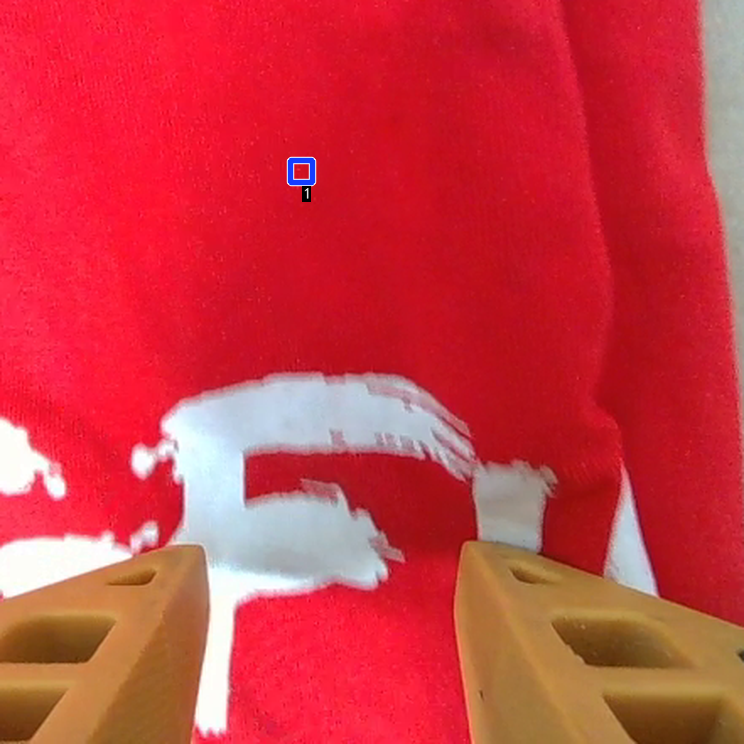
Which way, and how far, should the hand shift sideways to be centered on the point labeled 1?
Left: 5 mm

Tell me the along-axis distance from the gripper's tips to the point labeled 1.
Approx. 16 mm

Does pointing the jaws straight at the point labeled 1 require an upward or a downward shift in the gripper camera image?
Up

